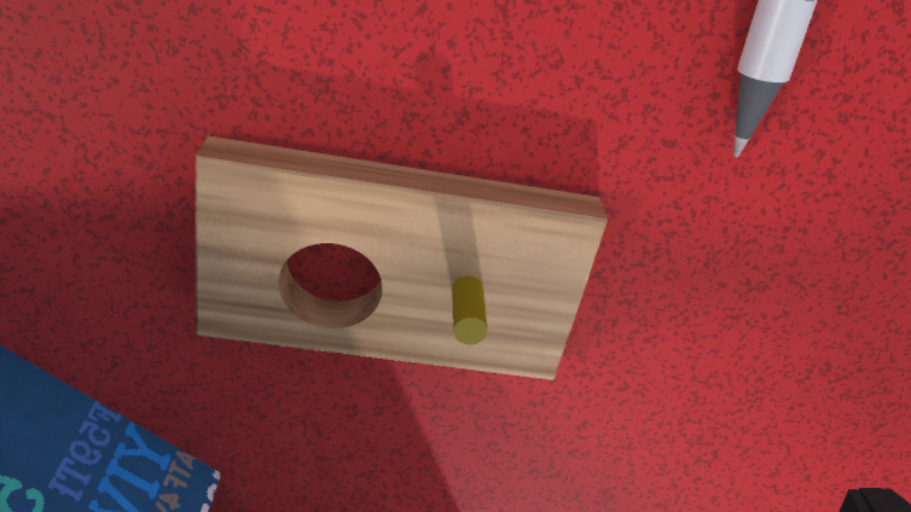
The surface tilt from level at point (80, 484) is 90°.
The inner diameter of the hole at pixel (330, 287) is 1.8 cm.
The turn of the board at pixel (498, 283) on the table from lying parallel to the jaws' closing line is 11°.
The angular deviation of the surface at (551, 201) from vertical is 0°.
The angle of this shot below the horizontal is 58°.
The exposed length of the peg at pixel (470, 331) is 1.2 cm.
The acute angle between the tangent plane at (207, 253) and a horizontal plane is 0°.
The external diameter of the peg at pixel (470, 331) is 0.6 cm.
